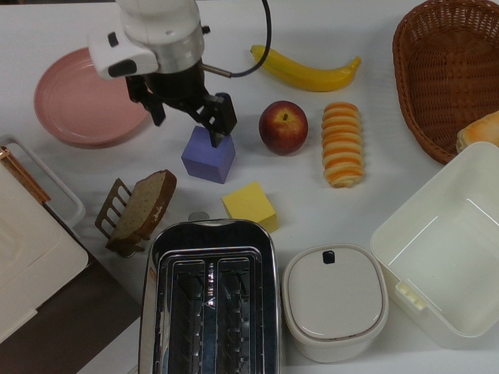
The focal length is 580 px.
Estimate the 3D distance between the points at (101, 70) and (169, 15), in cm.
10.8
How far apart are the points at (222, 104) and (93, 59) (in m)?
0.164
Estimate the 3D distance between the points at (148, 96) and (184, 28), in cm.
20.1
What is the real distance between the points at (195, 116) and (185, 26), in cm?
16.0
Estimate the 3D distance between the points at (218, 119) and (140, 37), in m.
0.164
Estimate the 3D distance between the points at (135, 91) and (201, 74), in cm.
12.1
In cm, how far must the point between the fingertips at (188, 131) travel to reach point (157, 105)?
7.1
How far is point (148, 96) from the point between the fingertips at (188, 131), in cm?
7.4
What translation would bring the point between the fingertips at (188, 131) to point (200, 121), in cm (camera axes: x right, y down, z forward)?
3.2, -0.4, -6.6
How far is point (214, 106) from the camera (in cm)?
74.5
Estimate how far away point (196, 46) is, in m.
0.672
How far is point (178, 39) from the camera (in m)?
0.641
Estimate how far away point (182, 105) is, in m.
0.758
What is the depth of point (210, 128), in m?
0.793
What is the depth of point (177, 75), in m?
0.692
